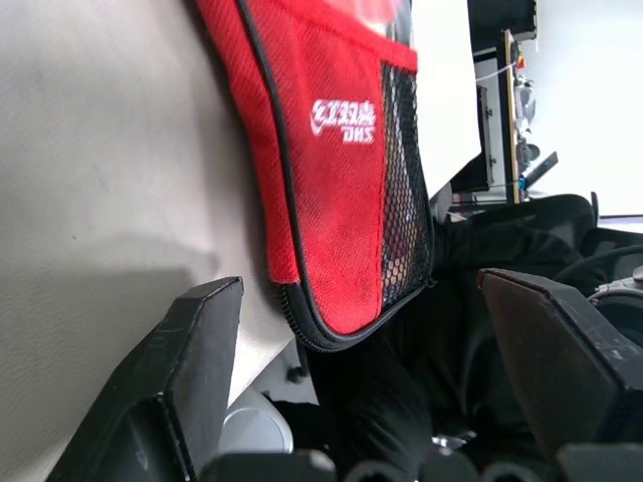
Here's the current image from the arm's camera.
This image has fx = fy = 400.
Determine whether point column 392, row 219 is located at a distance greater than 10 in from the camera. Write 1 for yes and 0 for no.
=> 0
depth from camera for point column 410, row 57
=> About 8.5 in.
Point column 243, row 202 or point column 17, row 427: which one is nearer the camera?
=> Point column 17, row 427.
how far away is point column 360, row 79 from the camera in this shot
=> About 6.4 in.
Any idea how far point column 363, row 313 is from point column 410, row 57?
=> About 5.7 in.
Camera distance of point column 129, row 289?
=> About 3.8 in.
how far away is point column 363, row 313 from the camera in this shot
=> About 6.5 in.
